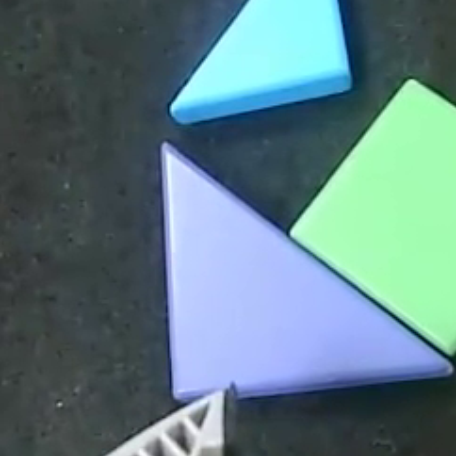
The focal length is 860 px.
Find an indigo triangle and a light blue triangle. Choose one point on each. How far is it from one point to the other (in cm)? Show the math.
Indigo triangle: at (251, 308), depth: about 14.2 cm
Light blue triangle: at (281, 31), depth: about 15.5 cm
Difference in the image plane: about 5.0 cm
Depth difference = 15.5 - 14.2 = 1.3 cm
Distance = sqrt(difference in the image plane^2 + depth difference^2) = sqrt(5.0^2 + 1.3^2) = 5.2 cm
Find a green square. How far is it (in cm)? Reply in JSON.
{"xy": [434, 213], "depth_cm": 14.0}
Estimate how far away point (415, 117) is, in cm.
14.5
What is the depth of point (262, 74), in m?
0.15
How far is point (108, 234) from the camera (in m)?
0.16
